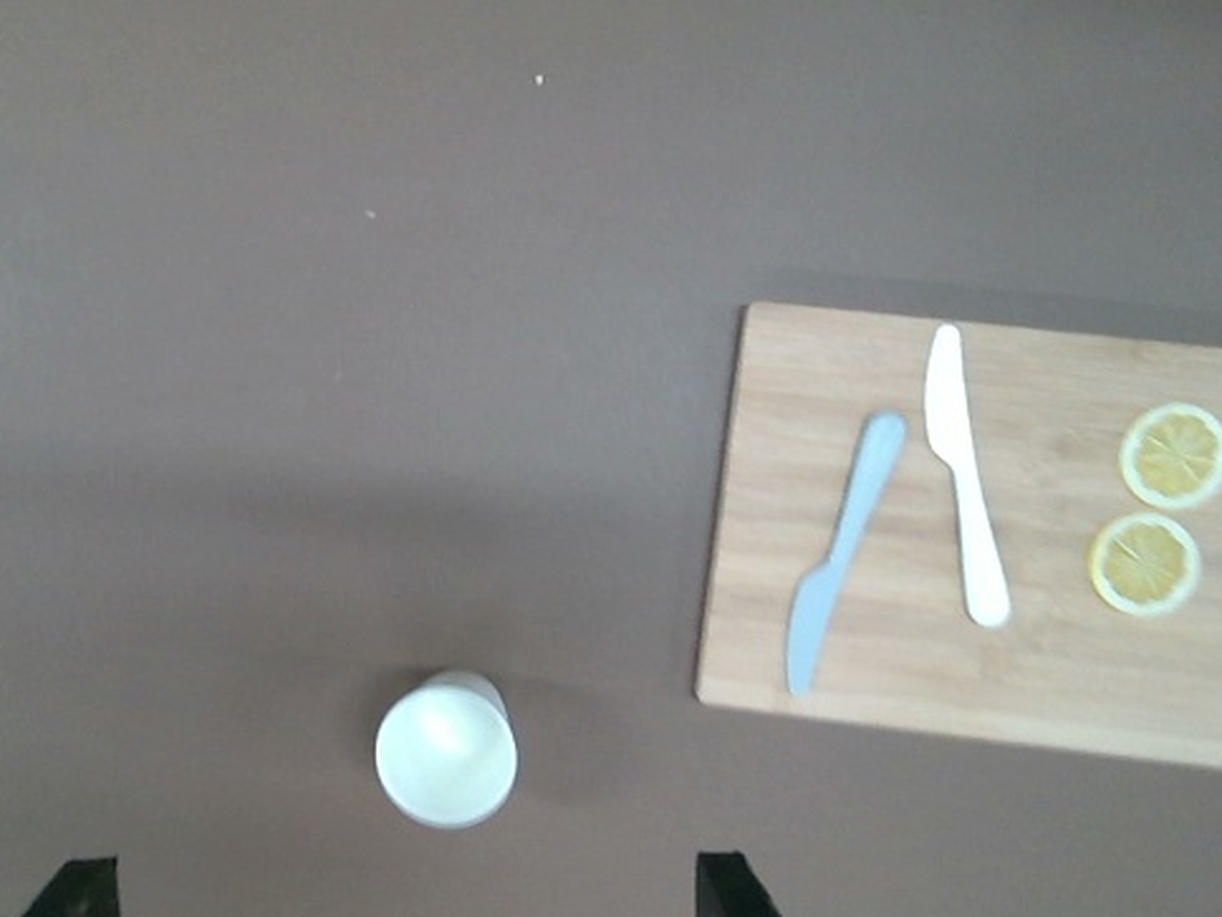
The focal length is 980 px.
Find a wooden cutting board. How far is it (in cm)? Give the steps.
Location: (1076, 675)
Edges: (983, 736), (1028, 332)
Size in pixels = sqrt((1028 - 983)**2 + (736 - 332)**2) = 406 px
Real size ~ 23.9 cm
Depth = focal length * real size / size in pixels = 980 * 23.9 / 406 = 57.7 cm
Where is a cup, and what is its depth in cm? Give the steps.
Location: (448, 749)
Edges: (424, 684), (467, 824)
Size in pixels = sqrt((467 - 424)**2 + (824 - 684)**2) = 146 px
Real size ~ 8.0 cm
Depth = focal length * real size / size in pixels = 980 * 8.0 / 146 = 53.7 cm
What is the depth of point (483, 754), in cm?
54.4
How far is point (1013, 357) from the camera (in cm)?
56.0
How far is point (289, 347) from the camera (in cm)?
60.3
